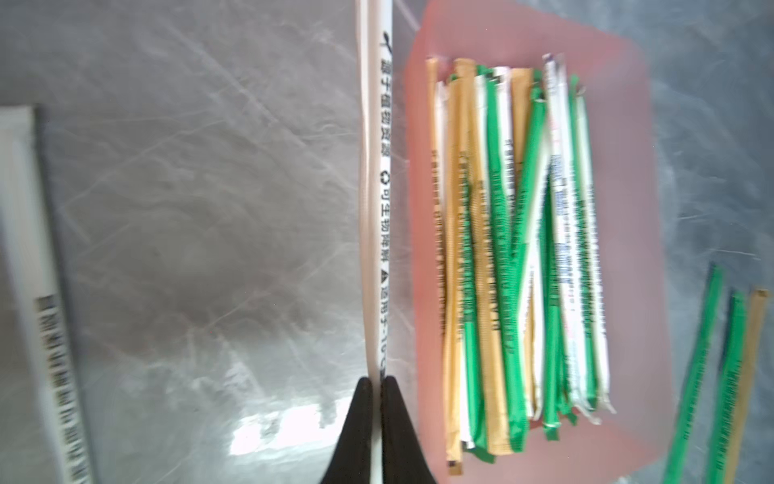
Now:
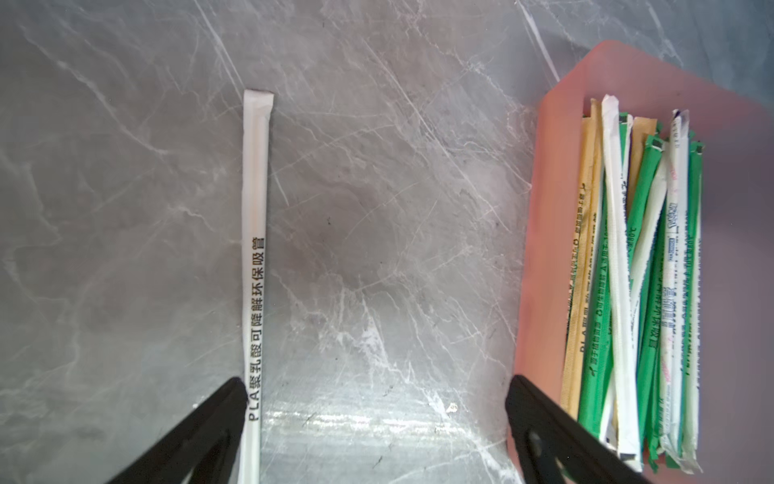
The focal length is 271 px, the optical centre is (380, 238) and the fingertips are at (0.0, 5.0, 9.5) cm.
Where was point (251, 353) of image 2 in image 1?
[64, 439]
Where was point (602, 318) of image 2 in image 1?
[510, 290]
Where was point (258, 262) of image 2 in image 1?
[49, 326]
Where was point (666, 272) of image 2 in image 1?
[556, 228]
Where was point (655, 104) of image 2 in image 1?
[526, 51]
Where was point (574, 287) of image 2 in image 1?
[472, 263]
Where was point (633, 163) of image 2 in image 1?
[516, 120]
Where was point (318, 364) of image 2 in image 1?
[172, 423]
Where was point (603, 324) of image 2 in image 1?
[513, 296]
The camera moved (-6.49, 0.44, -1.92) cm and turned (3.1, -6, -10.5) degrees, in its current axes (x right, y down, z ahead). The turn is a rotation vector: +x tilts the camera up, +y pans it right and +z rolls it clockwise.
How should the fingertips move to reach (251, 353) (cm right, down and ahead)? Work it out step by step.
Same point in image 1: (64, 439)
Lens distortion: small
Corrected for the turn = (64, 439) rotated by (-3.1, 6, 10.5) degrees = (86, 383)
Shift in x = 86 - 251 = -165 px
Pixels from centre = 86 - 380 = -294 px
Depth = (focal length · move right - pixels from centre · move ahead) / shift = (271 · (-6.49) - (-294) · (-1.92)) / (-165) = (-1758.79 - 564.48) / (-165) = -2323.27 / (-165) = 14.1 cm
Right of the camera ≈ -6.7 cm
Down from the camera ≈ 5.6 cm
Offset = (right, down, depth) - fingertips = (-6.7, 5.6, 14.1) - (0.0, 5.0, 9.5) = (-6.7, 0.6, 4.6) cm
Between the fingers? no
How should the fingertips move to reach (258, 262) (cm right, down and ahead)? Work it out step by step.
Same point in image 1: (49, 326)
Lens distortion: small
Corrected for the turn = (49, 326) rotated by (-3.1, 6, 10.5) degrees = (98, 278)
Shift in x = 98 - 258 = -160 px
Pixels from centre = 98 - 380 = -282 px
Depth = (focal length · move right - pixels from centre · move ahead) / shift = (271 · (-6.49) - (-282) · (-1.92)) / (-160) = (-1758.79 - 541.44) / (-160) = -2300.23 / (-160) = 14.4 cm
Right of the camera = (x - centre x) · depth / focal length = (258 - 380) · 14.4 / 271 = -6.5 cm
Down from the camera = (y - centre y) · depth / focal length = (262 - 238) · 14.4 / 271 = 1.3 cm
Offset = (right, down, depth) - fingertips = (-6.5, 1.3, 14.4) - (0.0, 5.0, 9.5) = (-6.5, -3.7, 4.9) cm
Between the fingers? no
